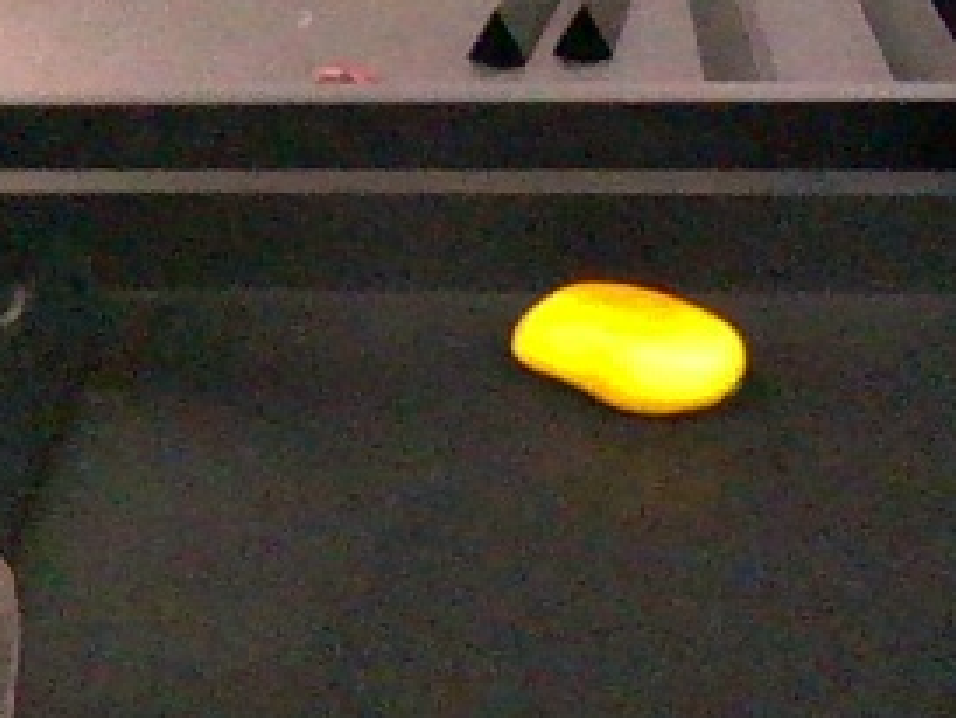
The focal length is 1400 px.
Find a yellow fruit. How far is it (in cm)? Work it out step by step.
Pixel: (649, 351)
Edge pixels: (534, 308), (733, 387)
Span in pixels = √((733 - 534)² + (387 - 308)²) = 214 px
Real span ≈ 11.7 cm
Depth = focal length · real span / span in pixels = 1400 · 11.7 / 214 = 76.5 cm
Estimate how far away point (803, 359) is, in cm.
77.8
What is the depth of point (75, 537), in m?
0.672
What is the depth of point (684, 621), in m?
0.624
